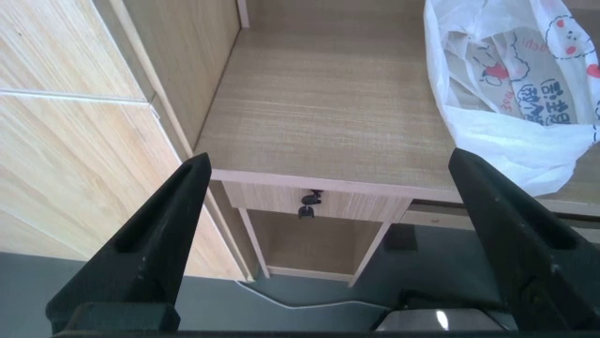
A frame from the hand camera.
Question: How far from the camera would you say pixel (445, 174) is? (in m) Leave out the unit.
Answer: 0.420

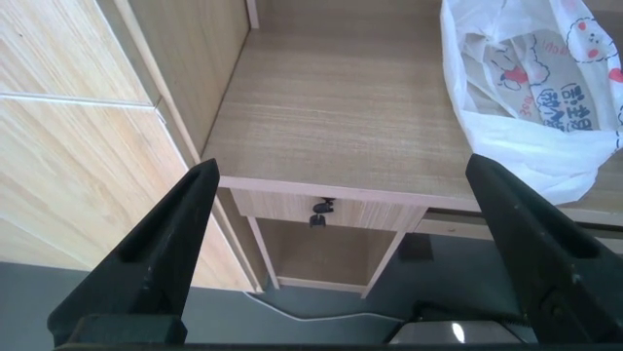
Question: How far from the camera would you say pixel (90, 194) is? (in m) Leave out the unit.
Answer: 0.511

